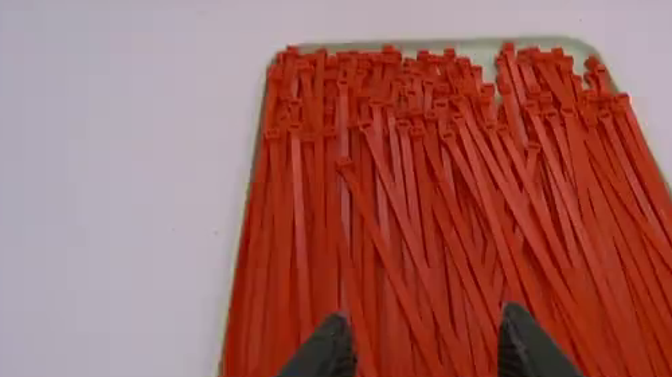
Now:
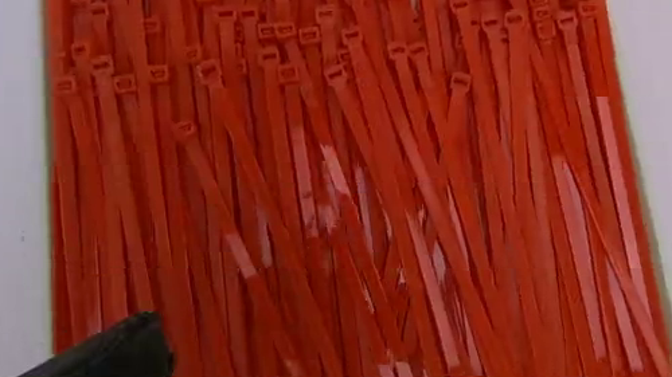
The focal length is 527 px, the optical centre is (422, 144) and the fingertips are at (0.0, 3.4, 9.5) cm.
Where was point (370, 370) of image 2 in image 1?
[472, 323]
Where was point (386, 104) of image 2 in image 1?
[482, 155]
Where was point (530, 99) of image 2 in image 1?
[584, 157]
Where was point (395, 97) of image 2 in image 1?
[488, 152]
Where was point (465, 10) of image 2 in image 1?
[533, 108]
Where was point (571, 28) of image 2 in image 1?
[608, 120]
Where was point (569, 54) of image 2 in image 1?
[609, 134]
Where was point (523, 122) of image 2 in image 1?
[581, 170]
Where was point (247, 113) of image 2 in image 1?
[386, 155]
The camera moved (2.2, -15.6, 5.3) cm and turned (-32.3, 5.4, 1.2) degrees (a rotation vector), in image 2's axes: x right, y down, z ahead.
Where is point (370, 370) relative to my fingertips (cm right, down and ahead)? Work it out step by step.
Same point in image 1: (472, 323)
Lens distortion: small
Corrected for the turn = (472, 323) rotated by (32.3, -5.4, -1.2) degrees = (421, 16)
Shift in y = 16 - 370 = -354 px
Pixels from centre = 16 - 144 = -128 px
Depth = (focal length · move down - pixels from centre · move ahead) / shift = (527 · (-15.6) - (-128) · 5.3) / (-354) = (-8221.2 - (-678.4)) / (-354) = -7542.8 / (-354) = 21.3 cm
Right of the camera = (x - centre x) · depth / focal length = (370 - 422) · 21.3 / 527 = -2.1 cm
Down from the camera = (y - centre y) · depth / focal length = (370 - 144) · 21.3 / 527 = 9.1 cm
From the fingertips = (right, down, depth) - fingertips = (-2.1, 9.1, 21.3) - (0.0, 3.4, 9.5) = (-2.1, 5.7, 11.8) cm
If I closed now, would that point be between the fingertips? no
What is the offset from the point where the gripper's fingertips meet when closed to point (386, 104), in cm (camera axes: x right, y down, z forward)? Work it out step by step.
Same point in image 1: (482, 155)
Lens distortion: small
Corrected for the turn = (482, 155) rotated by (32.3, -5.4, -1.2) degrees = (433, -174)
Shift in y = -174 - 104 = -278 px
Pixels from centre = -174 - 144 = -318 px
Depth = (focal length · move down - pixels from centre · move ahead) / shift = (527 · (-15.6) - (-318) · 5.3) / (-278) = (-8221.2 - (-1685.4)) / (-278) = -6535.8 / (-278) = 23.5 cm
Right of the camera = (x - centre x) · depth / focal length = (386 - 422) · 23.5 / 527 = -1.6 cm
Down from the camera = (y - centre y) · depth / focal length = (104 - 144) · 23.5 / 527 = -1.8 cm
From the fingertips = (right, down, depth) - fingertips = (-1.6, -1.8, 23.5) - (0.0, 3.4, 9.5) = (-1.6, -5.2, 14.0) cm
If I closed now, would that point be between the fingertips? no
